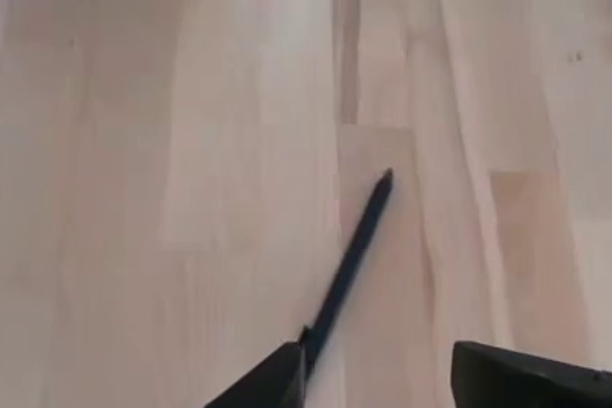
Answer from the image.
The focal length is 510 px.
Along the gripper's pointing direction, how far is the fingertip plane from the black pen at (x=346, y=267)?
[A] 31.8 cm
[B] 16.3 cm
[B] 16.3 cm
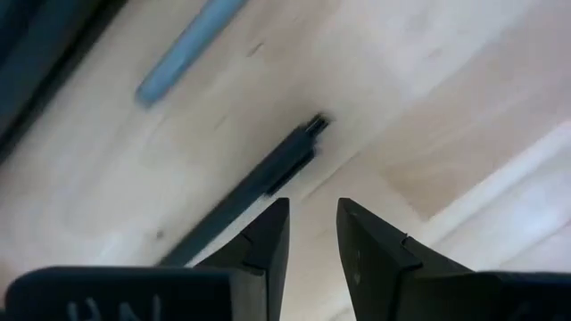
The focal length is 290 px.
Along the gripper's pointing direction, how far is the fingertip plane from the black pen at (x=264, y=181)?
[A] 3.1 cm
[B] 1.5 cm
[B] 1.5 cm
